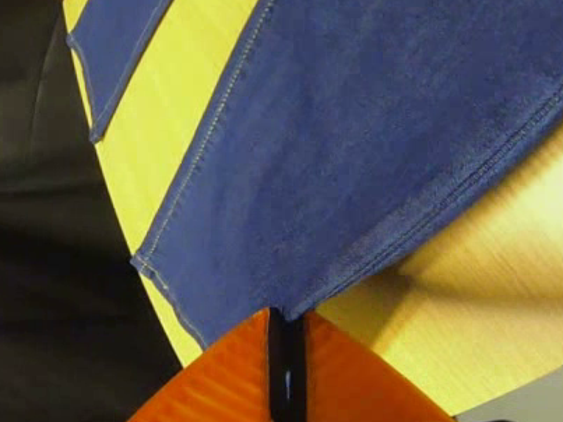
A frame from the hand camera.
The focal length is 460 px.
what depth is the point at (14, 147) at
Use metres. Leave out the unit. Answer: 0.736
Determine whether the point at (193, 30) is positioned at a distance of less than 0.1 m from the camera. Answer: Nope
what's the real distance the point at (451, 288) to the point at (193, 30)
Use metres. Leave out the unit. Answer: 0.260
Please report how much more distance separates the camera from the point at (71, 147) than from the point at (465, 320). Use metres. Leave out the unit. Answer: 0.625
